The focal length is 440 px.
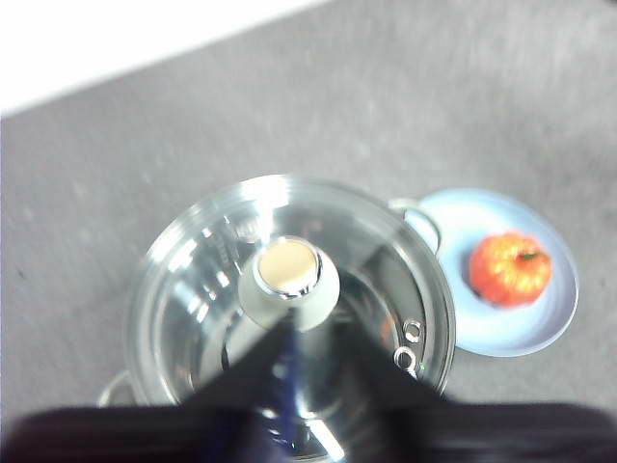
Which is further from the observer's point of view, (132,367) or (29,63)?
(29,63)

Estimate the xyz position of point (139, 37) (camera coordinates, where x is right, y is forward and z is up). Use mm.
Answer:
(-271, 677, 300)

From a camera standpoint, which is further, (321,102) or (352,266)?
(321,102)

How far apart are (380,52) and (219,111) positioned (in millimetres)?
285

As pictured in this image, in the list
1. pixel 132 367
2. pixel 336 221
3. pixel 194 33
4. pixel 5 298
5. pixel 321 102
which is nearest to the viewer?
pixel 132 367

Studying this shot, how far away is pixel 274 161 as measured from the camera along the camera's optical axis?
0.588 m

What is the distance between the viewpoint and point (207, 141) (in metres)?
0.606

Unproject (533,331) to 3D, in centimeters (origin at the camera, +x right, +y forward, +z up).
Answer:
(22.5, 45.5, -10.3)

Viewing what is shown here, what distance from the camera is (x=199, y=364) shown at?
0.379 meters

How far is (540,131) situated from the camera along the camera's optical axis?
62.2cm

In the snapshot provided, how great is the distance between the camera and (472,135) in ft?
2.027

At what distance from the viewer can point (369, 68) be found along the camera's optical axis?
0.697 meters

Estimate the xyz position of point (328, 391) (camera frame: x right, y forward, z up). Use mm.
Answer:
(10, 353, -128)

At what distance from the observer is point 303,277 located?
0.916 ft

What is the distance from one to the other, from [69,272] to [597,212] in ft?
2.068

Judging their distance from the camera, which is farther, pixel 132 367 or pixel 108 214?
pixel 108 214

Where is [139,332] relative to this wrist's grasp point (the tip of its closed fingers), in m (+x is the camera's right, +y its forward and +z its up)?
(-0.127, 0.185, -0.046)

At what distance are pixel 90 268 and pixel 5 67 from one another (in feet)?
1.084

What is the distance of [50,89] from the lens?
653mm

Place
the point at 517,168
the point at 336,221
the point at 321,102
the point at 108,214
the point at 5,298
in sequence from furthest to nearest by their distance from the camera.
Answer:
the point at 321,102, the point at 517,168, the point at 108,214, the point at 5,298, the point at 336,221

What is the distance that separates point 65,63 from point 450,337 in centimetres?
64.9

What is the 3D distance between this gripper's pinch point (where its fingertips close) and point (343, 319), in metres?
0.295

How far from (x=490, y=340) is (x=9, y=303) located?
0.509 m

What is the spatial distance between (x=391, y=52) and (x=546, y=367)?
20.64 inches

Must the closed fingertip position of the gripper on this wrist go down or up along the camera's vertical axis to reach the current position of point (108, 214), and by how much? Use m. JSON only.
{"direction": "up", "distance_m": 0.048}

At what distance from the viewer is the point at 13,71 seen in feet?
1.990

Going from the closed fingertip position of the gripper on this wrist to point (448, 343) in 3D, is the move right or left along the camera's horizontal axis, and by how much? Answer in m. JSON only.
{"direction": "right", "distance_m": 0.096}
